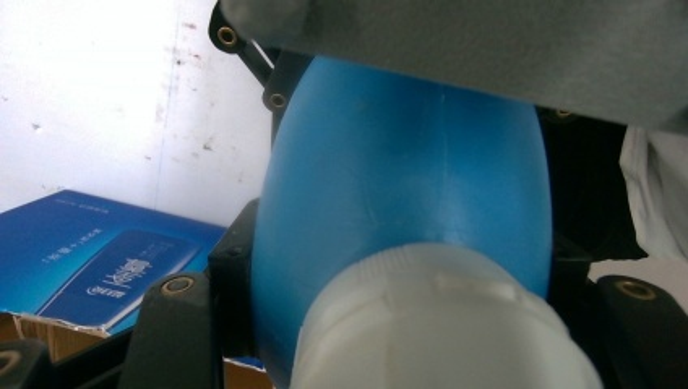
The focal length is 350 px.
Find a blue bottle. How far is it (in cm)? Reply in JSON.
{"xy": [409, 164], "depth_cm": 7.2}
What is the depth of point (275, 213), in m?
0.082
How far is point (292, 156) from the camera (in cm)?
8.0
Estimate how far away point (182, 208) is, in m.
0.348
